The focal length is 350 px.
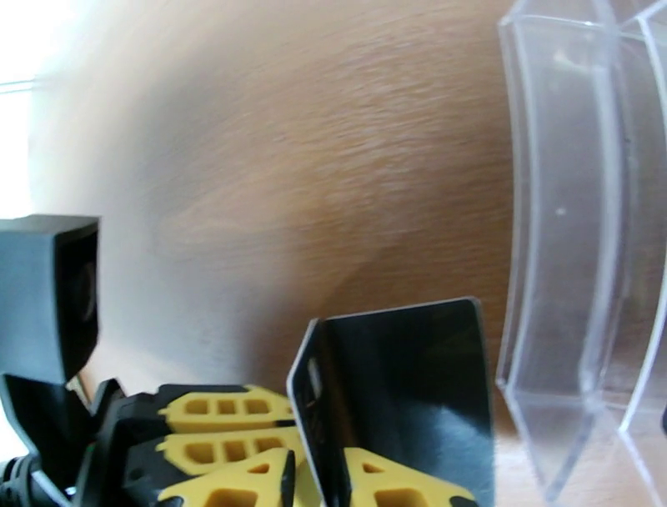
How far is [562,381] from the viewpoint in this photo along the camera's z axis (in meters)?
0.076

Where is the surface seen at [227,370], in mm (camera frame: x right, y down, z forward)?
(-46, 43, 157)

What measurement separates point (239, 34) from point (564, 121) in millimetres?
117

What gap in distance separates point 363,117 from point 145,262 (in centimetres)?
14.6

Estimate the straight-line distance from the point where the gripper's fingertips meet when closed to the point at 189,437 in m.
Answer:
0.046

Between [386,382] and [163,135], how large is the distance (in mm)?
146

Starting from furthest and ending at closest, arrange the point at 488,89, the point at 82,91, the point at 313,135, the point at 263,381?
the point at 82,91 → the point at 263,381 → the point at 313,135 → the point at 488,89

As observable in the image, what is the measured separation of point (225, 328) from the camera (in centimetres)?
14.9

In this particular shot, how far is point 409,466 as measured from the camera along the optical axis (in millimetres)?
109

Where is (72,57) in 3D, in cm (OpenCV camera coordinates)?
(-26.1, -22.7, 22.3)

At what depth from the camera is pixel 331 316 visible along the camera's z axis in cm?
11.5

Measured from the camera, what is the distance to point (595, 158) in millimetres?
60

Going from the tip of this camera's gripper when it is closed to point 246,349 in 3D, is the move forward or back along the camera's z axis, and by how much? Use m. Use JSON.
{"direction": "forward", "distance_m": 0.054}

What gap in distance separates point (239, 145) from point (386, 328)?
82 mm

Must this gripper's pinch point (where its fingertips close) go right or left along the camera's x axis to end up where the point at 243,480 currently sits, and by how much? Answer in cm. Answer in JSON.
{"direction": "left", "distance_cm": 2.1}

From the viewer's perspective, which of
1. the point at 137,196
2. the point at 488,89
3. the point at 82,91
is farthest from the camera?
the point at 82,91

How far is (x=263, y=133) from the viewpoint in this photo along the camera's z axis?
0.113 metres

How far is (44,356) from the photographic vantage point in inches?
2.43

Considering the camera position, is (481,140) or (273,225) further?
(273,225)

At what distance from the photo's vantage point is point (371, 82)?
88 mm

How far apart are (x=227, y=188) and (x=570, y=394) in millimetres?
137

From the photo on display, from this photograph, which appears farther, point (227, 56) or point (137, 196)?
point (137, 196)

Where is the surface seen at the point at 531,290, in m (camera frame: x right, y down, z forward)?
(0.052, 0.003, 0.078)

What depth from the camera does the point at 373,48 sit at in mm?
84

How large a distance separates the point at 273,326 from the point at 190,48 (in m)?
0.130

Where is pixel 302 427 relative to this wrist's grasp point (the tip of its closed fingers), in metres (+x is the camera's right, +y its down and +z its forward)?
(-0.008, -0.012, -0.008)

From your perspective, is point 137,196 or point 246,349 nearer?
point 246,349
